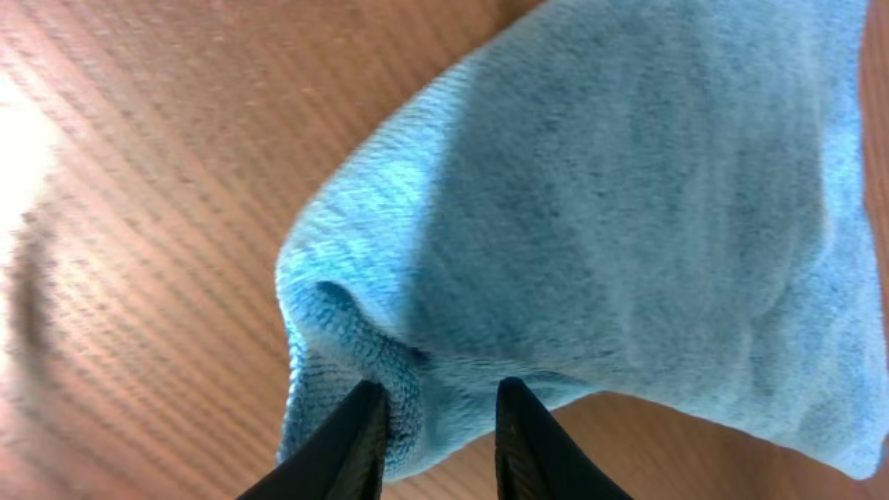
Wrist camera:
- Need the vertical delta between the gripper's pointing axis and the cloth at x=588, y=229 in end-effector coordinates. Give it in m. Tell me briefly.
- Should be 0.030 m up.
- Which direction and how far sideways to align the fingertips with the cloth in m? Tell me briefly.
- Looks like 0.035 m to the right.
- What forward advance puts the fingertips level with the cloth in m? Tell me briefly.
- 0.028 m ahead.
